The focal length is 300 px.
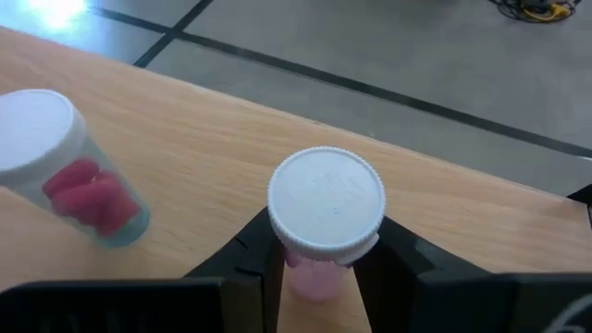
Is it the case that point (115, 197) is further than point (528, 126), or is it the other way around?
point (528, 126)

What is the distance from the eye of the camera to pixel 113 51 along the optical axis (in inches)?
64.81

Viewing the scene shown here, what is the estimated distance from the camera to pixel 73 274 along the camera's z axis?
0.372 ft

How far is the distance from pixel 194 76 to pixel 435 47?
140.2cm

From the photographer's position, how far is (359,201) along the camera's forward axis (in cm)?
6.7

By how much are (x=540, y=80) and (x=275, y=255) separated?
7.121ft

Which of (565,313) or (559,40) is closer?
(565,313)

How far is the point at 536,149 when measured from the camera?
141.9 cm

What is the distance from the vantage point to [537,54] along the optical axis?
1.797 m

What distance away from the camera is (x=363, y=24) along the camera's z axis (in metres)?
1.886

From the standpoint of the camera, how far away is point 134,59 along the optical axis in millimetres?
1619

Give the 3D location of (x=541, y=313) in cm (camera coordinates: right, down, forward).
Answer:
(3.1, 1.8, 3.7)

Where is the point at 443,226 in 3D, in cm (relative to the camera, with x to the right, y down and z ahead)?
(6.5, 2.7, 13.2)

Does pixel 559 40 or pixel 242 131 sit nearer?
pixel 242 131

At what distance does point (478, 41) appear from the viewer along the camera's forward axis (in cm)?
184.3

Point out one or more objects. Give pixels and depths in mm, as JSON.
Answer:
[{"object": "white cap", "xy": [326, 201], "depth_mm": 66}]

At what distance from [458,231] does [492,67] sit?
200.4cm

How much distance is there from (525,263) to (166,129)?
0.569ft
